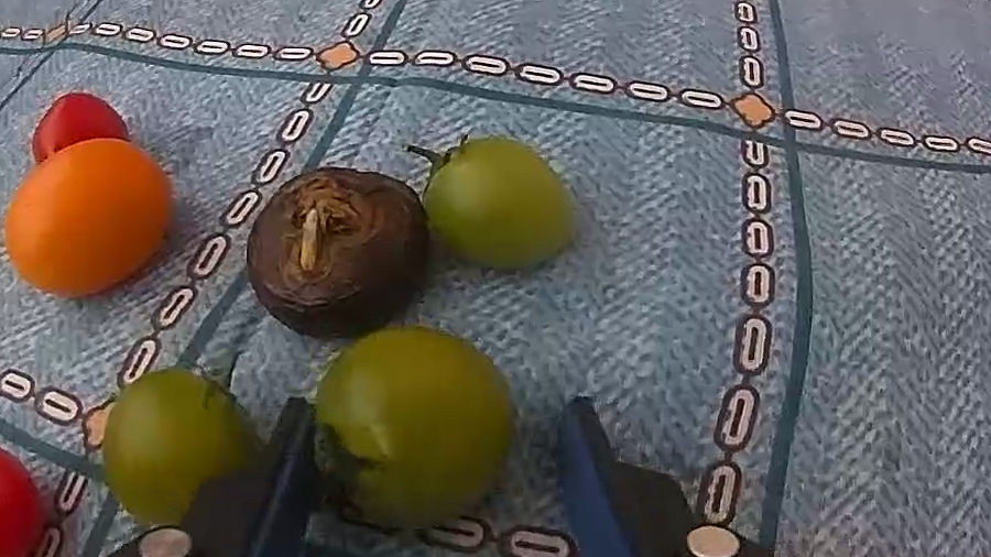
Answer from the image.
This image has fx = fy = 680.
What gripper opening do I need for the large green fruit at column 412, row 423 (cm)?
Roughly 3.2 cm.
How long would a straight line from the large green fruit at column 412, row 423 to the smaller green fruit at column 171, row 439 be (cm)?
roughly 4.2 cm
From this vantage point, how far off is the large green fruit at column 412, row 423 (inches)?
Somewhere near 4.0 in.
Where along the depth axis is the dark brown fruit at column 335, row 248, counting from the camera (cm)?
It's 13.1 cm away.
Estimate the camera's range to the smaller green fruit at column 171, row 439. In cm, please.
The depth is 10.7 cm.
